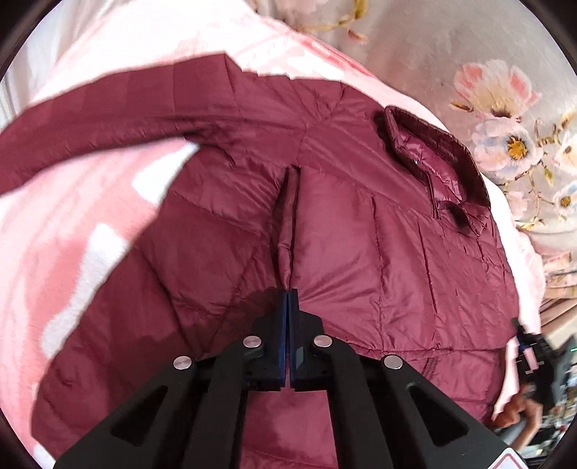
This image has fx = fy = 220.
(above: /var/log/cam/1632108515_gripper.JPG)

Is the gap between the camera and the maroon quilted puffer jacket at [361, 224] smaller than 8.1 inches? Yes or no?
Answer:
yes
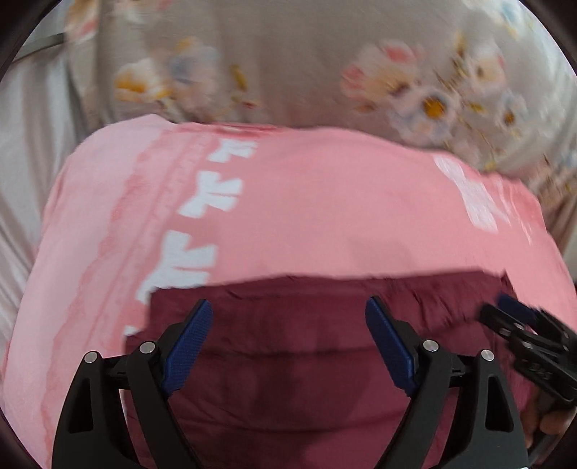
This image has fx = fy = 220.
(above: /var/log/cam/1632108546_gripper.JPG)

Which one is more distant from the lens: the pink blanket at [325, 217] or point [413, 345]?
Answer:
the pink blanket at [325, 217]
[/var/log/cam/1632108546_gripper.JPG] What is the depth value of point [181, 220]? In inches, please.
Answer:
12.2 inches
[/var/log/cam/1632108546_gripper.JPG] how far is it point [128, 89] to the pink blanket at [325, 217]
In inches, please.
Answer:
21.7 inches
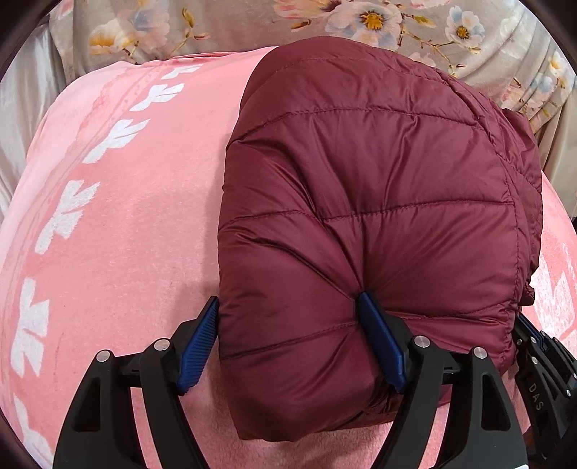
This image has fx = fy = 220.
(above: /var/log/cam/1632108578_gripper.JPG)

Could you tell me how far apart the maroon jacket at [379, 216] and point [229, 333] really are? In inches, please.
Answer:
3.5 inches
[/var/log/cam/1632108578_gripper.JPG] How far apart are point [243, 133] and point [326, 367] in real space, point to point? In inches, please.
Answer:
5.1 inches
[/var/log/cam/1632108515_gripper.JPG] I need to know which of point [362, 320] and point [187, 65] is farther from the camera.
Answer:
point [187, 65]
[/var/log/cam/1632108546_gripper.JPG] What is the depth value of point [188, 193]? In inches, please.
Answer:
13.7 inches
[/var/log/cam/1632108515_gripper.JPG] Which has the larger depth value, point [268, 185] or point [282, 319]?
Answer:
point [268, 185]
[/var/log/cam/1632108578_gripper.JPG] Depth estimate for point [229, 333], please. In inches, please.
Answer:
3.6 inches
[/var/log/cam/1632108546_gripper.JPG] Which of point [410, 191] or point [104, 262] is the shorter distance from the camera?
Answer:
point [104, 262]
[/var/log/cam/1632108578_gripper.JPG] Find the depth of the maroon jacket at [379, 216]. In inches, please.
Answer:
4.0 inches
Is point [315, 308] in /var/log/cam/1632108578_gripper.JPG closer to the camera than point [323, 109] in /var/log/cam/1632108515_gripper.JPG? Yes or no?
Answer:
yes
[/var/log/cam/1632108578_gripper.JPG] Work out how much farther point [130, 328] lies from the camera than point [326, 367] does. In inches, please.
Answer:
1.3 inches
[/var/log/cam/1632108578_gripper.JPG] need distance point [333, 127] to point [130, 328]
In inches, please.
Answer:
6.9 inches
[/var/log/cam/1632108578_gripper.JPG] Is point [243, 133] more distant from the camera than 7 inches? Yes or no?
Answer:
no
